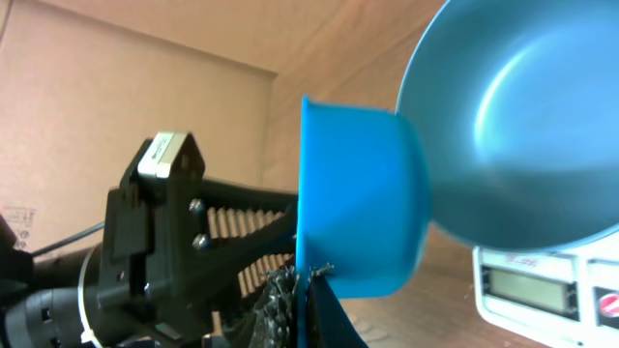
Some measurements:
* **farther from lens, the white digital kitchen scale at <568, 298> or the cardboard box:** cardboard box
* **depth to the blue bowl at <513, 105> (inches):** 8.7
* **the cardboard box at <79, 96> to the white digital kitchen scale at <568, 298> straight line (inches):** 34.6
